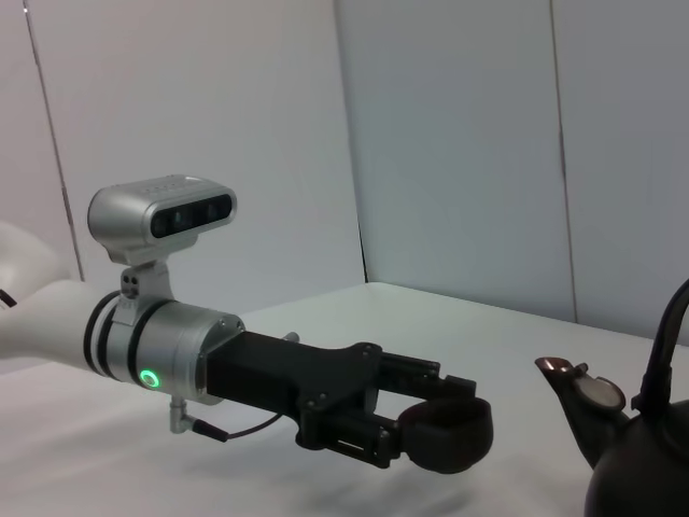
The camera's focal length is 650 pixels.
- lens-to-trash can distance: Not in frame.
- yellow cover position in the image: Not visible.
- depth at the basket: Not in the image.
